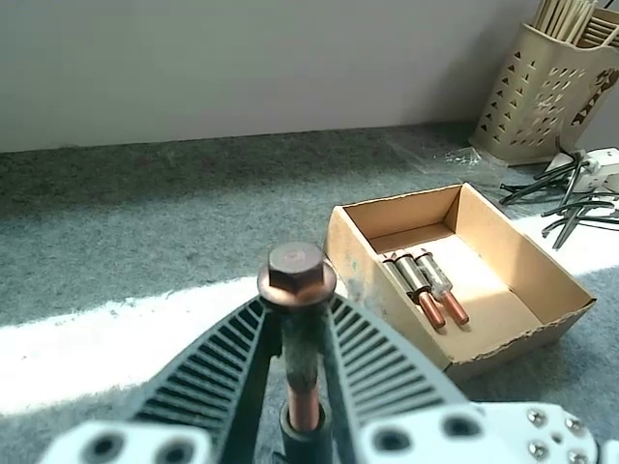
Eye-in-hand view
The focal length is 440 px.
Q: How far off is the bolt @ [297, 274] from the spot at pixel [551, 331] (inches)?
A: 11.0
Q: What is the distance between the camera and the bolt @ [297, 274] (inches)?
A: 4.4
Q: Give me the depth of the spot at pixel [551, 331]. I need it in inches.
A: 12.5
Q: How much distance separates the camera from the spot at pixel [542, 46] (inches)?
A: 18.1
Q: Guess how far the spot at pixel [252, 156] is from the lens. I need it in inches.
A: 18.9
